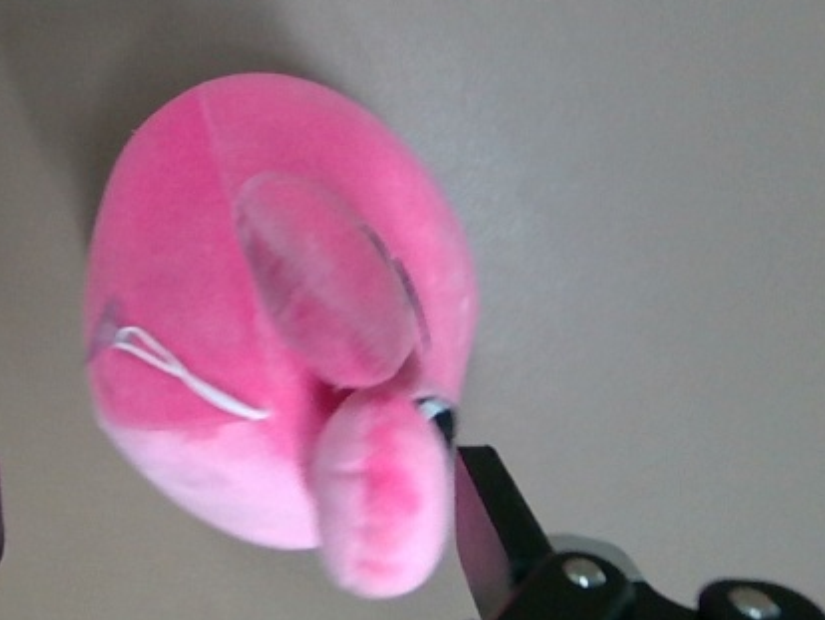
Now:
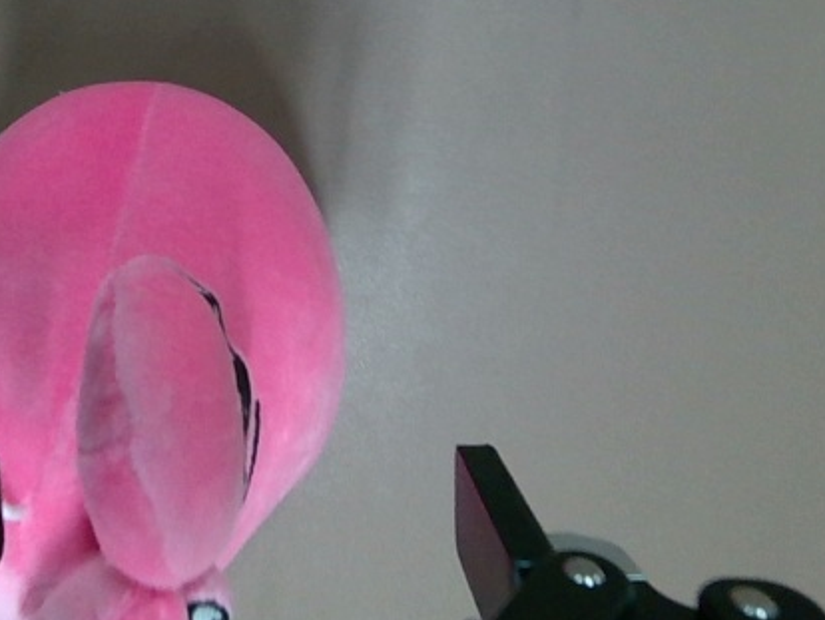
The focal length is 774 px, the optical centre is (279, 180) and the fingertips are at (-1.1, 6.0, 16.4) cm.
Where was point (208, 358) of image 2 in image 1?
[326, 208]
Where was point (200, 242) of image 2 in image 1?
[289, 166]
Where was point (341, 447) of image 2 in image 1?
[500, 299]
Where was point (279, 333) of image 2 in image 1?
[384, 204]
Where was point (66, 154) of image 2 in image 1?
[162, 163]
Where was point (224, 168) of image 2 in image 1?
[279, 112]
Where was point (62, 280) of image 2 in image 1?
[207, 241]
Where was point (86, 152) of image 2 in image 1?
[176, 153]
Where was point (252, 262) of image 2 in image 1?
[335, 164]
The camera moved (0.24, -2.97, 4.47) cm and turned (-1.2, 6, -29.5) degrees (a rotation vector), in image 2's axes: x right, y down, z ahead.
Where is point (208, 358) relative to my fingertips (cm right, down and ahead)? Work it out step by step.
Same point in image 1: (326, 208)
Lens distortion: small
With the camera's turn undone = (326, 208) rotated by (1.2, -6, 29.5) degrees = (233, 192)
Disparity in y = 192 - 358 = -166 px
Pixels from centre = 192 - 180 = 12 px
Depth = (focal length * move down - pixels from centre * move ahead) / disparity = (774 * (-2.97) - 12 * 4.47) / (-166) = (-2298.78 - 53.64) / (-166) = -2352.42 / (-166) = 14.2 cm
Right of the camera = (x - centre x) * depth / focal length = (208 - 279) * 14.2 / 774 = -1.3 cm
Down from the camera = (y - centre y) * depth / focal length = (358 - 180) * 14.2 / 774 = 3.3 cm
Offset = (right, down, depth) - fingertips = (-1.3, 3.3, 14.2) - (-1.1, 6.0, 16.4) = (-0.2, -2.7, -2.2) cm
If I closed now, would that point be between the fingertips? no
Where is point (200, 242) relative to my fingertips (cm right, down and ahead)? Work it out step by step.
Same point in image 1: (289, 166)
Lens distortion: small
With the camera's turn undone = (289, 166) rotated by (1.2, -6, 29.5) degrees = (221, 137)
Disparity in y = 137 - 242 = -105 px
Pixels from centre = 137 - 180 = -43 px
Depth = (focal length * move down - pixels from centre * move ahead) / disparity = (774 * (-2.97) - (-43) * 4.47) / (-105) = (-2298.78 - (-192.21)) / (-105) = -2106.57 / (-105) = 20.1 cm
Right of the camera = (x - centre x) * depth / focal length = (200 - 279) * 20.1 / 774 = -2.1 cm
Down from the camera = (y - centre y) * depth / focal length = (242 - 180) * 20.1 / 774 = 1.6 cm
Offset = (right, down, depth) - fingertips = (-2.1, 1.6, 20.1) - (-1.1, 6.0, 16.4) = (-1.0, -4.4, 3.7) cm
If I closed now, would that point be between the fingertips? no
